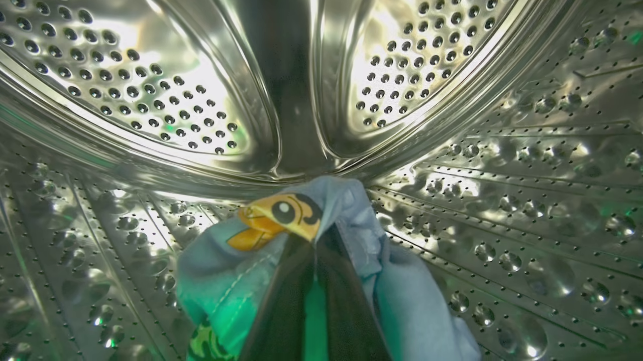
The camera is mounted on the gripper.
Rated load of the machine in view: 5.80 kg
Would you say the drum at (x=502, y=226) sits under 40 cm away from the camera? yes
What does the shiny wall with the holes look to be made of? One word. Metal
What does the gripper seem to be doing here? It seems to be loading or unloading a piece of laundry in a washer or dryer.
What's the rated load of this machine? The machine's rated load is 5.80 kg.
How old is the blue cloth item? I can't tell its age from a photo.
